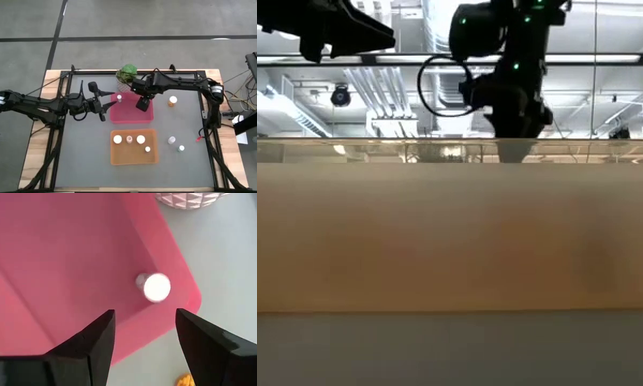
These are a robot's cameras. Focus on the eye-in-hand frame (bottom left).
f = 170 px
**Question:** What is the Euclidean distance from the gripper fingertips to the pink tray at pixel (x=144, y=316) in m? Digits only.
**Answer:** 0.125

